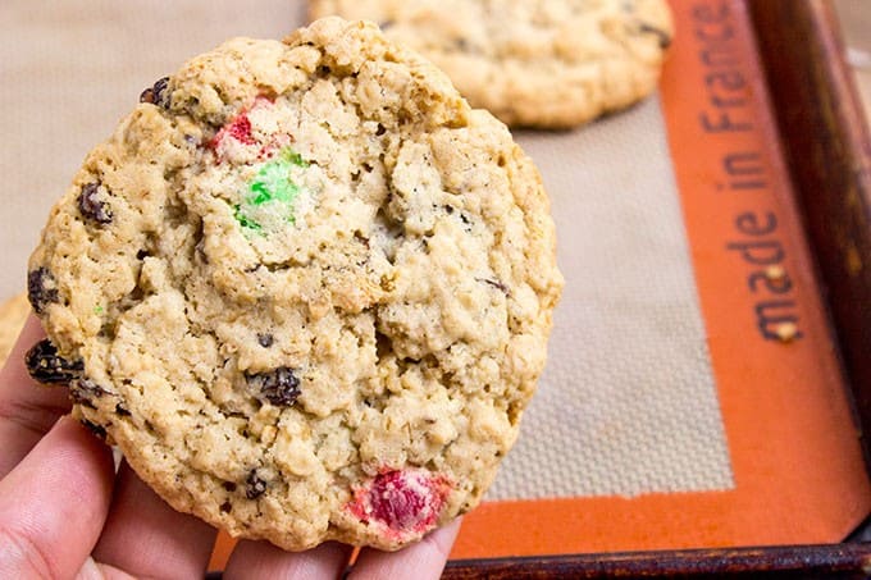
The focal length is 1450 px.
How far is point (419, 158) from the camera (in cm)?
25.8
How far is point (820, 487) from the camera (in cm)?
33.4
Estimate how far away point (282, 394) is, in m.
0.249
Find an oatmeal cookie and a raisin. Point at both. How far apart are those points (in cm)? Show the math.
Oatmeal cookie: at (301, 291), depth ≈ 24.9 cm
Raisin: at (50, 365), depth ≈ 24.7 cm
Gap across the image ≈ 4.4 cm
Depth gap = 24.9 − 24.7 = 0.2 cm
Distance = √(gap across the image² + depth gap²) = √(4.4² + 0.2²) = 4.4 cm
